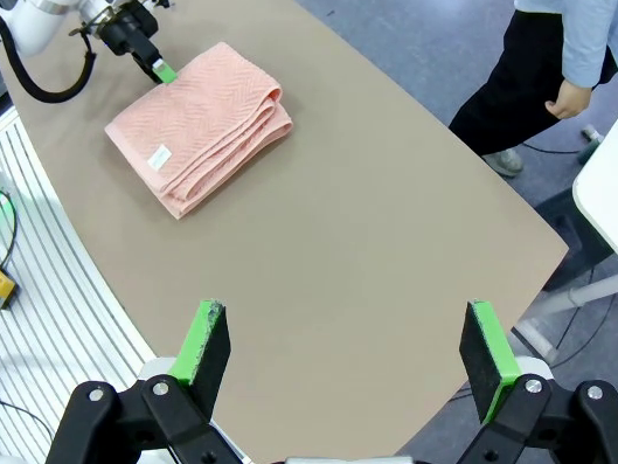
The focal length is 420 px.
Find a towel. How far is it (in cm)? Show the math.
Location: (196, 127)
Edges: (139, 174), (267, 74)
Size in the image = √((267 − 139)² + (174 − 74)²) = 162 px
Physical size ≈ 25.5 cm
Depth = focal length × physical size ÷ size in the image = 420 × 25.5 ÷ 162 = 66.1 cm
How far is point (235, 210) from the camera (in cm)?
64.4
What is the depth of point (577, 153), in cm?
177.3
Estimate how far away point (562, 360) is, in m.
1.42
